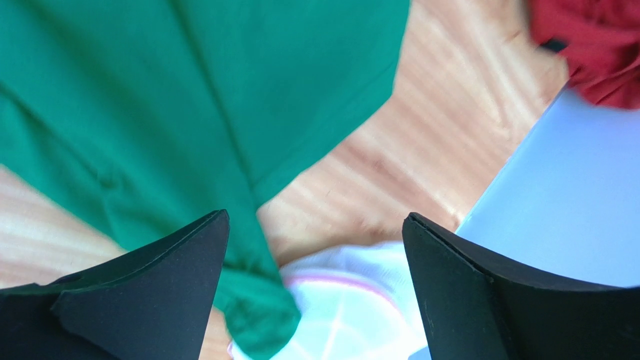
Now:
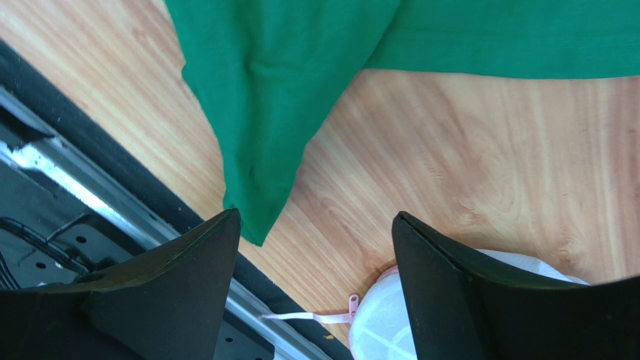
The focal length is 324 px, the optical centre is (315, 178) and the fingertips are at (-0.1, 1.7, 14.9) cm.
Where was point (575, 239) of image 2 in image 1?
[366, 214]
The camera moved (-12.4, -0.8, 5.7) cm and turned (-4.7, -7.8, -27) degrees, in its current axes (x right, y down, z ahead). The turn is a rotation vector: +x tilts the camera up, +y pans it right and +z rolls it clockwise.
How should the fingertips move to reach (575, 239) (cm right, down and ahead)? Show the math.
In image 1: (366, 214)
Lens distortion: small
Without the rotation = (366, 214) rotated by (4.7, 7.8, 27) degrees = (394, 219)
Parallax in x = 394 - 575 = -181 px
Pixels from centre = 394 - 315 = 79 px
Depth = (focal length * move right - pixels from centre * move ahead) / parallax = (324 * (-12.4) - 79 * 5.7) / (-181) = (-4017.6 - 450.3) / (-181) = -4467.9 / (-181) = 24.7 cm
Right of the camera: about 20.1 cm
Down from the camera: about 4.7 cm
From the fingertips = (right, down, depth) - fingertips = (20.1, 4.7, 24.7) - (-0.1, 1.7, 14.9) = (20.2, 3.0, 9.8) cm
Would closing now pinch that exact spot? no
